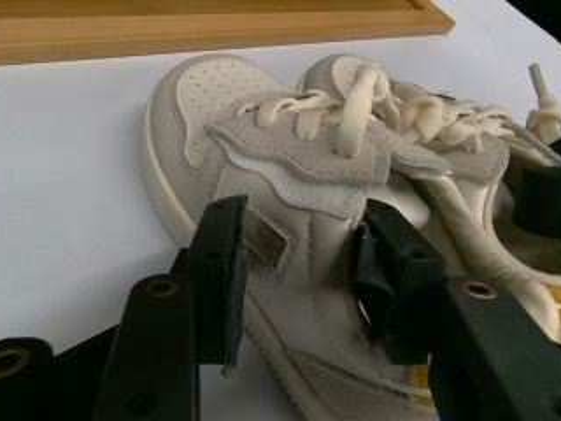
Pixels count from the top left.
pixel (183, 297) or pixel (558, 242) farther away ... pixel (558, 242)
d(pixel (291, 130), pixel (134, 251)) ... 7 cm
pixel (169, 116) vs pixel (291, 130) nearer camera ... pixel (291, 130)
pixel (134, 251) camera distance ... 14 cm
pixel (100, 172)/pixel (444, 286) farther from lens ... pixel (100, 172)
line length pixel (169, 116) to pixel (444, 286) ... 10 cm
